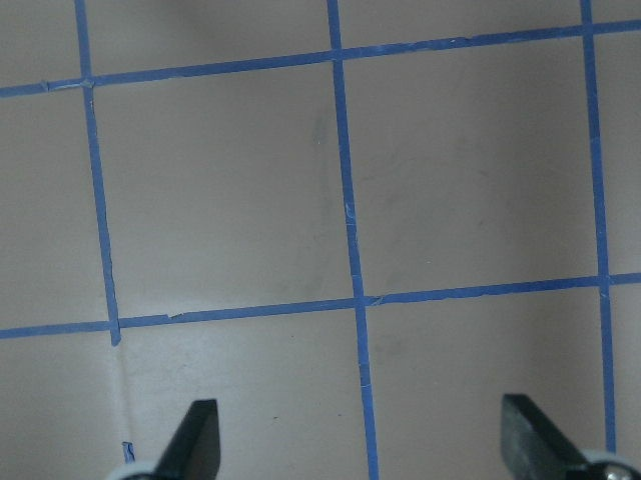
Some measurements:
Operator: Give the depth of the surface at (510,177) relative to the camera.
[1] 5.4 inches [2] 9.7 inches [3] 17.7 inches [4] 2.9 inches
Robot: 3
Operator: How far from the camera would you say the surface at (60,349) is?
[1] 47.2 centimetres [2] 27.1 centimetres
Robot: 1
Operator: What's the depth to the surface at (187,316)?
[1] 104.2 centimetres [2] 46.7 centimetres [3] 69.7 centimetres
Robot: 2
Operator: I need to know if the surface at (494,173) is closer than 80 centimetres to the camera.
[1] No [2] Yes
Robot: 2
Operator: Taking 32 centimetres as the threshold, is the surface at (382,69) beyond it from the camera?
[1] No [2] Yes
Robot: 2
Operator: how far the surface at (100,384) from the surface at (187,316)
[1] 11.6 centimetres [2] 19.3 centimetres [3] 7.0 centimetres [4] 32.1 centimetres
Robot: 1
